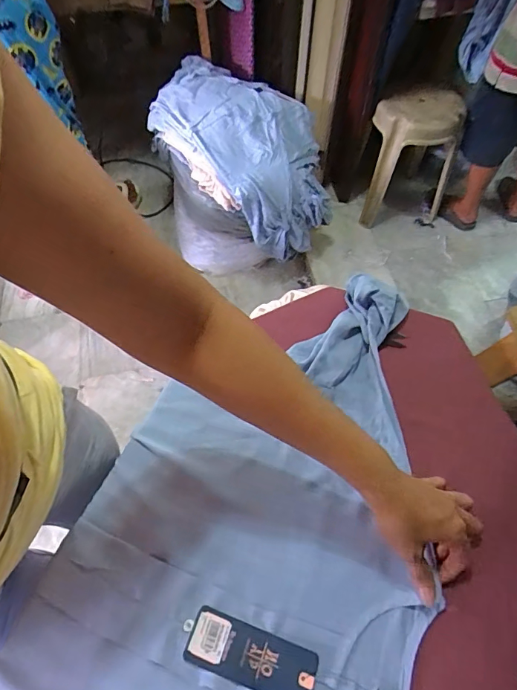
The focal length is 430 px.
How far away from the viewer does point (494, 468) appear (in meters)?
0.50

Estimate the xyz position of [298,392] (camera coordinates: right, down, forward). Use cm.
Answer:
(3.3, 3.9, 35.5)

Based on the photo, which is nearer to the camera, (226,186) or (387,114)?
(226,186)

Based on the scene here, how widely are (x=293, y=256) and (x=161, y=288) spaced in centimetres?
143.5

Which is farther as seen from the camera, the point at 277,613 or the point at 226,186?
the point at 226,186

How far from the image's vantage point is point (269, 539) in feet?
1.51

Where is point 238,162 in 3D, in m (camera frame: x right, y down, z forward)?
(-0.063, -0.582, 1.373)

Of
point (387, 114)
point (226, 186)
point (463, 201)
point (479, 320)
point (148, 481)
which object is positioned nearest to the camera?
point (148, 481)

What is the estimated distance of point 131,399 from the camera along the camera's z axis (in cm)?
147.9

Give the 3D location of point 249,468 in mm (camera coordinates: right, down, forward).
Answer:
(-10, 145, 507)

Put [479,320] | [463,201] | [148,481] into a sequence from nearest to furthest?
[148,481], [479,320], [463,201]

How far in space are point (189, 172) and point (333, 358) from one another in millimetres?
1135

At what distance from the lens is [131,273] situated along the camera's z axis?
26.8 centimetres

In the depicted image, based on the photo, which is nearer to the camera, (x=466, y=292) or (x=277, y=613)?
(x=277, y=613)

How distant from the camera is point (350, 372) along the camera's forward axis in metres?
0.55

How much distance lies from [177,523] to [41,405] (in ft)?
0.63

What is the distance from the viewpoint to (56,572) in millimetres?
457

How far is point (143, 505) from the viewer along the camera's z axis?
486mm

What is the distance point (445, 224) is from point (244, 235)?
3.000 feet

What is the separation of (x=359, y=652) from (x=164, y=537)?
220 millimetres

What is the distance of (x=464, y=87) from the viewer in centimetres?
147.1

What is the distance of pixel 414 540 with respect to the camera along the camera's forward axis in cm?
38.9

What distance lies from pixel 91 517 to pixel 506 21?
1.74m
